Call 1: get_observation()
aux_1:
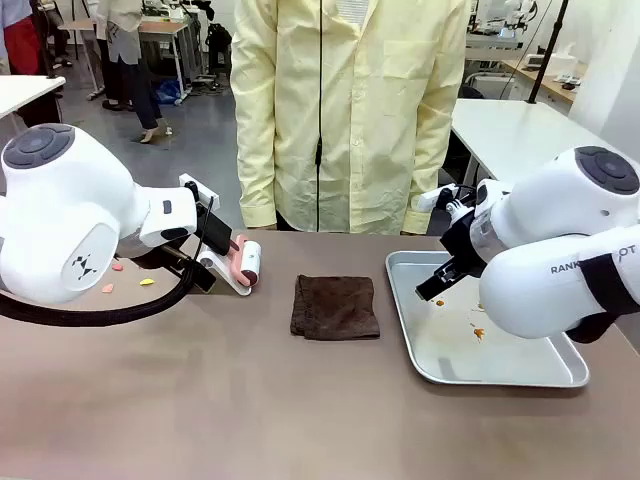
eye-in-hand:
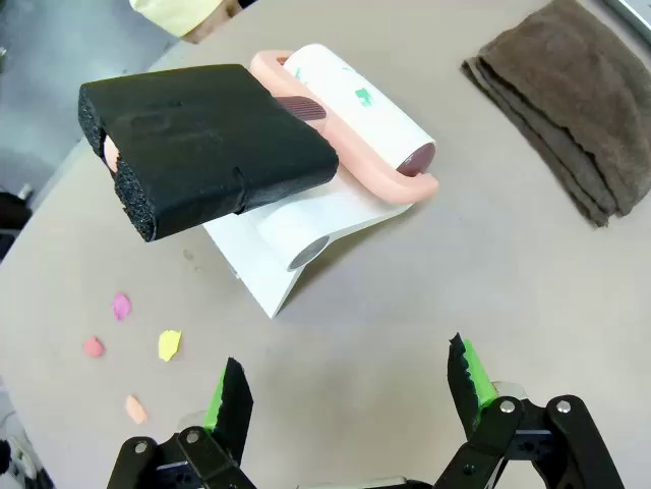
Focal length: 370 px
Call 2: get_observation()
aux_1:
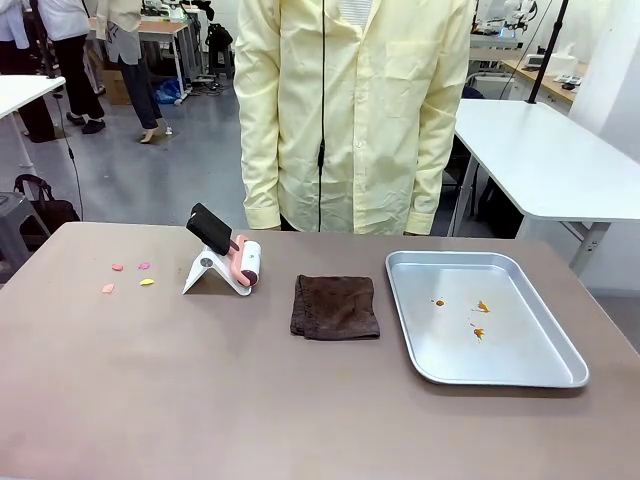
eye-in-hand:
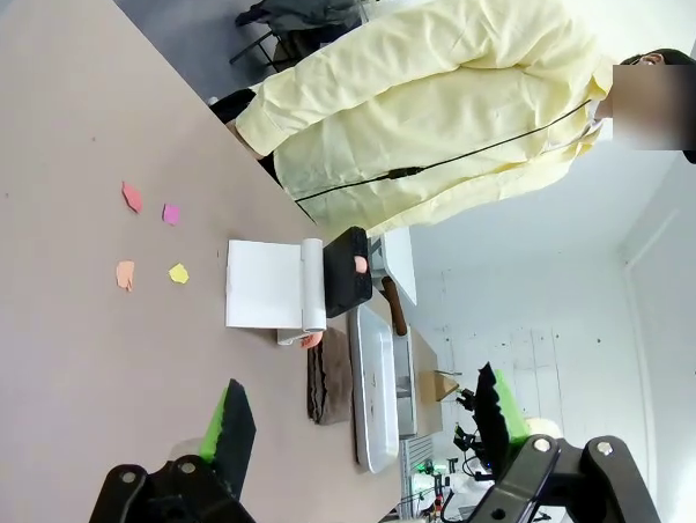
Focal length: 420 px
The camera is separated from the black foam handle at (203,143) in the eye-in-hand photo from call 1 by 0.117 m.
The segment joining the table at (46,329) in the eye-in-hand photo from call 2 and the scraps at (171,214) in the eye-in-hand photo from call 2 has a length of 0.177 m.
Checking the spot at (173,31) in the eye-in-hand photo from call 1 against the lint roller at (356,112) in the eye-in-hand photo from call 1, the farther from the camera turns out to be the spot at (173,31) in the eye-in-hand photo from call 1.
